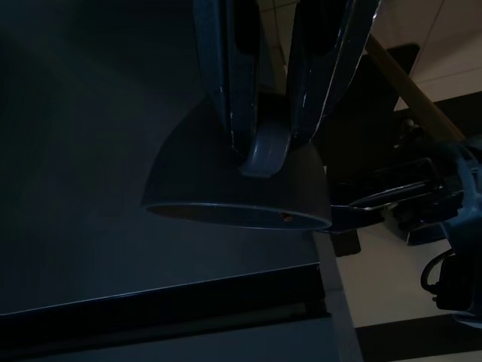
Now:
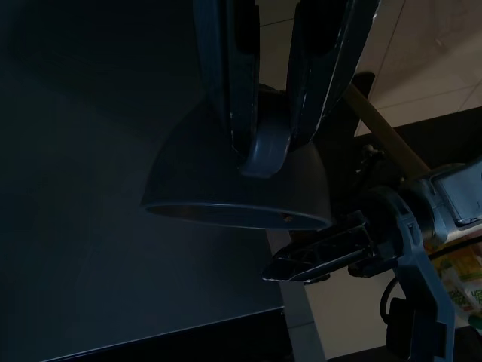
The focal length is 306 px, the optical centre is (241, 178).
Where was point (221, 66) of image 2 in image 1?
on the gripper
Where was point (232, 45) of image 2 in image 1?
on the gripper
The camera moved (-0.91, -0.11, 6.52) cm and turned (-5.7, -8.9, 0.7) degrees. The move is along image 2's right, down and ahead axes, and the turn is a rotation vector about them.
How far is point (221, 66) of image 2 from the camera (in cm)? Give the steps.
Match in image 1: it moves with the camera, so can't triangulate
Depth: about 6.9 cm
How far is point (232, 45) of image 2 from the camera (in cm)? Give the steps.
Match in image 1: it moves with the camera, so can't triangulate
Depth: about 6.4 cm
